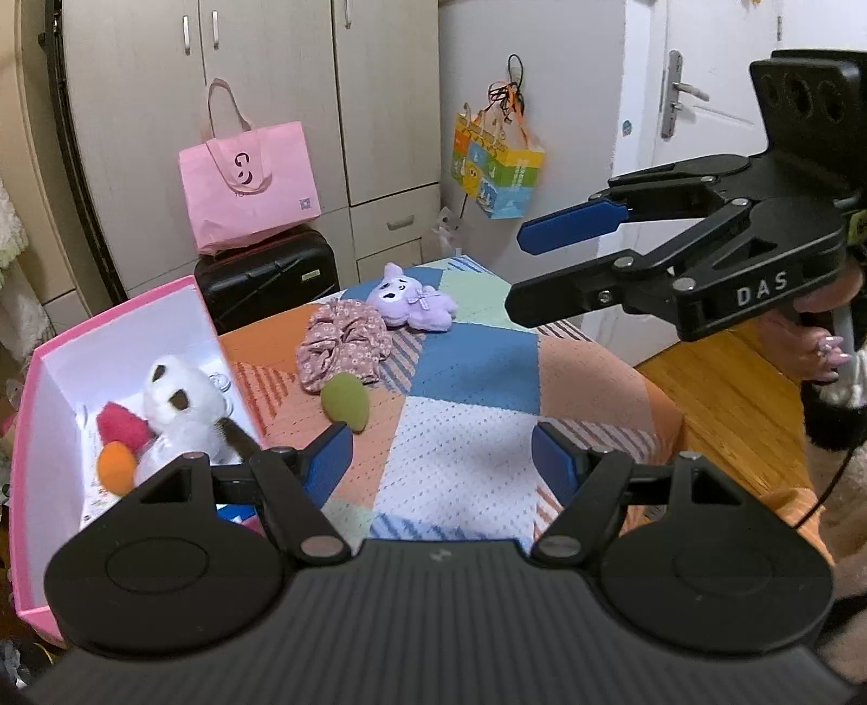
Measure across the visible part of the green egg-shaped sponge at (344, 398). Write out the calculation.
Real size ~ 4.6 cm
Endpoints: (322, 387), (369, 412)
Size in the image = sqrt((369 - 322)**2 + (412 - 387)**2) = 53 px
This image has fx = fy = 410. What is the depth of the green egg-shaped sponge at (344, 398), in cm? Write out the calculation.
Distance from the camera = focal length * real size / size in the image = 410 * 4.6 / 53 = 35.6 cm
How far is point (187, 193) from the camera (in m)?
0.762
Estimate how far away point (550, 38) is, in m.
0.731
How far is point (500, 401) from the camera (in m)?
0.375
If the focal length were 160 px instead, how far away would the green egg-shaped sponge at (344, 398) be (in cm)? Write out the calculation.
Distance from the camera = focal length * real size / size in the image = 160 * 4.6 / 53 = 13.9 cm
